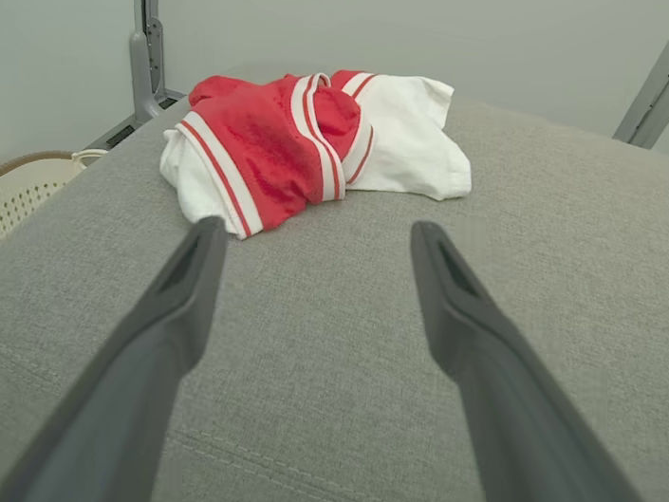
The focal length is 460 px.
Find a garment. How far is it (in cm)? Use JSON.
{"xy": [292, 140], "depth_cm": 31.0}
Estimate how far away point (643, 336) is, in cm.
28.2
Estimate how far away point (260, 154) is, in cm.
31.4
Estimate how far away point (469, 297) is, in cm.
8.2
